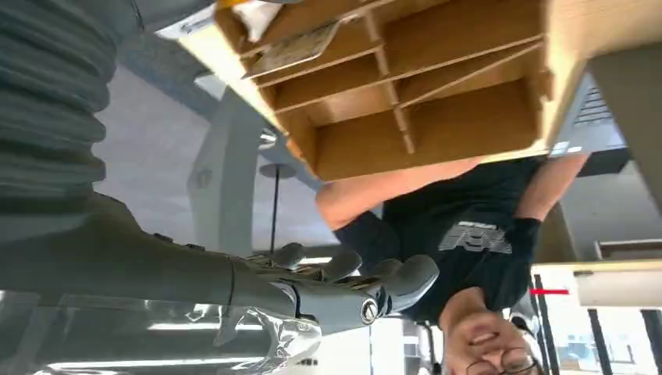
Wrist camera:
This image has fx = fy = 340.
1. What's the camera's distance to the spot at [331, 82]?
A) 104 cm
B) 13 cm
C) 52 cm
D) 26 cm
D
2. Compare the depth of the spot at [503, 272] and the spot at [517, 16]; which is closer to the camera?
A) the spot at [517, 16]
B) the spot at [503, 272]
A
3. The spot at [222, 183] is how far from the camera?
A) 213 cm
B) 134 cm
B
